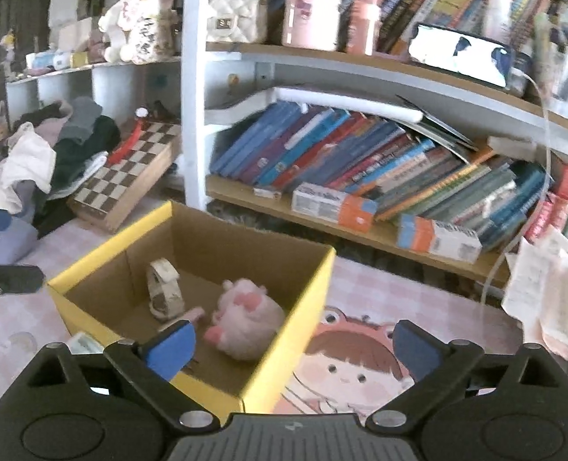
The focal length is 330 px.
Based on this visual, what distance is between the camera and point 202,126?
1.910 ft

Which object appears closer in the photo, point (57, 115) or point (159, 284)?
point (159, 284)

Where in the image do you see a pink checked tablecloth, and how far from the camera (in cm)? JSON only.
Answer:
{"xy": [413, 300], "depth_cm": 47.1}

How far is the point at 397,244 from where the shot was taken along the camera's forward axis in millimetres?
529

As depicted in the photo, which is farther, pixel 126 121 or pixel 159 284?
pixel 126 121

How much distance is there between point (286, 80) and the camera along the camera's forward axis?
0.740m

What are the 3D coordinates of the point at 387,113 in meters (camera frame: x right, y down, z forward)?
(0.142, -0.164, 0.420)

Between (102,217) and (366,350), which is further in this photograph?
(102,217)

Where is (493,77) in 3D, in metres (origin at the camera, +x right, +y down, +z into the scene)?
(0.285, -0.215, 0.346)

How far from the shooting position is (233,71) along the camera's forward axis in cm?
67.0

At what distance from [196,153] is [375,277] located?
39.5 centimetres

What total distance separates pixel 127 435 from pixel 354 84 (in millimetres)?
728

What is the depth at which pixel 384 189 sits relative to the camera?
0.571m

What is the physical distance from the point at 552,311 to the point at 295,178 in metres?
0.498

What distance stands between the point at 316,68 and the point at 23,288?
709mm

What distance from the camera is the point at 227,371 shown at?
340 mm

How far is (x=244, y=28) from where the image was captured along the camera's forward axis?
1.543 ft

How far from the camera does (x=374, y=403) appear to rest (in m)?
0.319
